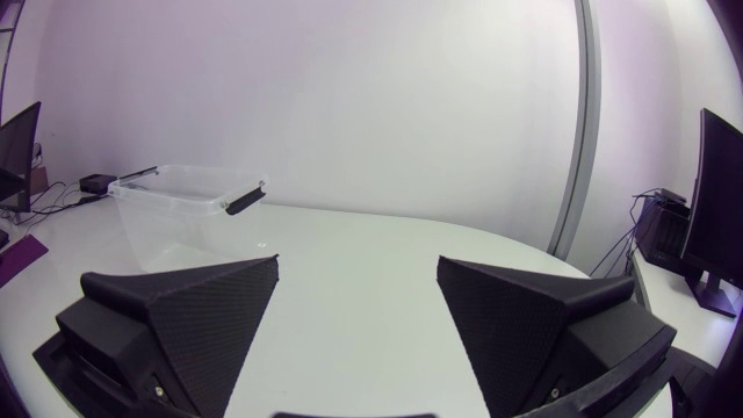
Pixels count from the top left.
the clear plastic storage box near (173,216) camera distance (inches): 12.0
